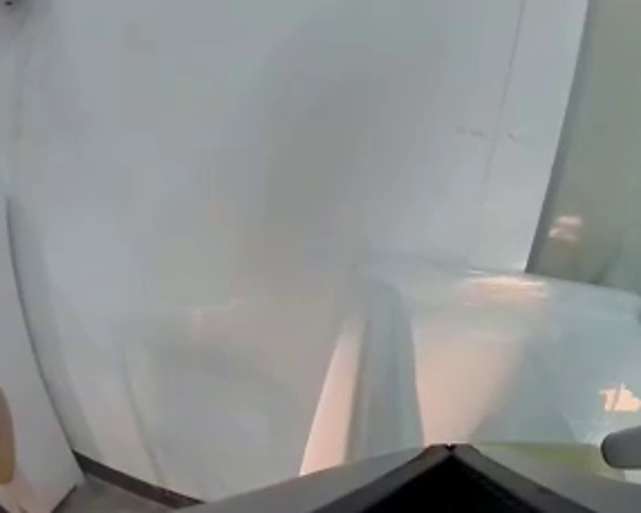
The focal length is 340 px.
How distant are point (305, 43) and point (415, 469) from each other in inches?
20.27

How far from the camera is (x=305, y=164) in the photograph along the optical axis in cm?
49.1

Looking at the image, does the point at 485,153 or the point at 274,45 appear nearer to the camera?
the point at 485,153

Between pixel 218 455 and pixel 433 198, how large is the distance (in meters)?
0.697

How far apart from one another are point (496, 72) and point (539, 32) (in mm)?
90

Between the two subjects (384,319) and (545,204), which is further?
(545,204)

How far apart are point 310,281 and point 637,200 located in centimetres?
65.5

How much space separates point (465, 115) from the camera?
41.3cm

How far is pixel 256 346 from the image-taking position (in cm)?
59.5

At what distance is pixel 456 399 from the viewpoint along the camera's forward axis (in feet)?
0.880

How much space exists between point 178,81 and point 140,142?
115 mm

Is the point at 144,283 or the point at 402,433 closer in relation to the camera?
the point at 402,433

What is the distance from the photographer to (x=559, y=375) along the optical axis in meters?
0.345

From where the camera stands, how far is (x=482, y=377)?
29.8 centimetres

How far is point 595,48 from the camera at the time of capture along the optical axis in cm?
43.7

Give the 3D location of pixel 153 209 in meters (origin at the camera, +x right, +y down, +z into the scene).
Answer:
(-0.279, -0.077, 0.579)

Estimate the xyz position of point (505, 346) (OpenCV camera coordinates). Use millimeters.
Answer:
(214, 109, 350)

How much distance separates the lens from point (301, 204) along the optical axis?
20.00 inches

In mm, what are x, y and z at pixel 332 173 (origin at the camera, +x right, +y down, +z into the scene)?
(14, -117, 484)

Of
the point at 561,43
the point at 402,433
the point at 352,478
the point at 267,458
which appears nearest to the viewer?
the point at 352,478

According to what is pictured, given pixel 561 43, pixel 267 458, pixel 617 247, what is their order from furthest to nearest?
pixel 267 458 > pixel 617 247 > pixel 561 43

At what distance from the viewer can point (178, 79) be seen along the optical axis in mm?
514

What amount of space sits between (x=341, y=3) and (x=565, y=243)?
573 mm
